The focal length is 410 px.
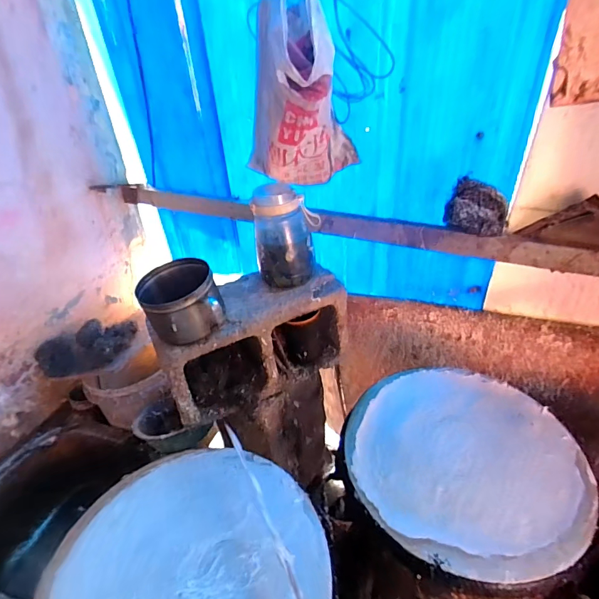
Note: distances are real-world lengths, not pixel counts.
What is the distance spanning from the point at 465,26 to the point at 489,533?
0.753 meters

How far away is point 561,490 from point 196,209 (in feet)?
3.163

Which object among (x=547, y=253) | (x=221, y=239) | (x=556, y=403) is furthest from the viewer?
(x=221, y=239)

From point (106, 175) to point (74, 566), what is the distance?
0.892m

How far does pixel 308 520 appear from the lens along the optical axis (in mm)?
582

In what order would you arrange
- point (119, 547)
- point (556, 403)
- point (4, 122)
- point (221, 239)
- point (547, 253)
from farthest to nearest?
point (221, 239) → point (556, 403) → point (4, 122) → point (547, 253) → point (119, 547)

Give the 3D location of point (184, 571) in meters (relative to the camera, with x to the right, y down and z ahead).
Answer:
(-0.148, 0.350, 0.522)

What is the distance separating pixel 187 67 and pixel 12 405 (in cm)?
86.3

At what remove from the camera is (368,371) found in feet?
3.811

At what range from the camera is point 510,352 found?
0.914 metres

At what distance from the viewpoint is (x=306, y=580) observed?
524 millimetres

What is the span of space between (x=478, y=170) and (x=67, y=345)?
1.018m

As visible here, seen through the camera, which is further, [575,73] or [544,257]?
[544,257]

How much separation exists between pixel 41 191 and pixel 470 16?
3.000 ft

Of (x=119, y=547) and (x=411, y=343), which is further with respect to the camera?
(x=411, y=343)

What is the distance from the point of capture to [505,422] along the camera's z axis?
2.284 ft

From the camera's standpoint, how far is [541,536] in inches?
22.00

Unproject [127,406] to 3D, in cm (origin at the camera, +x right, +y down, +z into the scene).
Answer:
(-40.2, 25.0, 94.9)

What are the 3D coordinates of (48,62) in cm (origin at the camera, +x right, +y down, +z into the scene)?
(-54.2, -51.1, 87.8)

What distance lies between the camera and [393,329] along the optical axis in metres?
1.032

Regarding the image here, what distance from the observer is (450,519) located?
23.03 inches

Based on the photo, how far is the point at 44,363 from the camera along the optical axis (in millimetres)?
978

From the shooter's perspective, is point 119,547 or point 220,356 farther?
point 220,356
